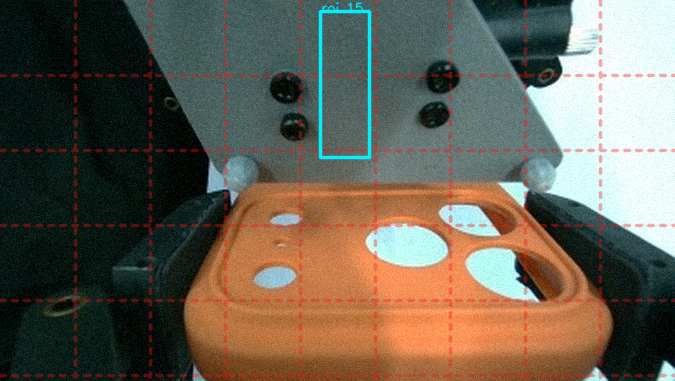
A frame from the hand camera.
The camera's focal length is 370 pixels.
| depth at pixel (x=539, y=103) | 253 mm. |
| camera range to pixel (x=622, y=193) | 248 mm. |
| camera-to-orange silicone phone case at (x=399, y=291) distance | 62 mm. |
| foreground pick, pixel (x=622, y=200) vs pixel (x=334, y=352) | Pixel (x=334, y=352). |
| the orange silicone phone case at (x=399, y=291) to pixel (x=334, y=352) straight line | 15 mm. |
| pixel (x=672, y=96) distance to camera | 266 mm. |
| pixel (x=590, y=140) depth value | 253 mm. |
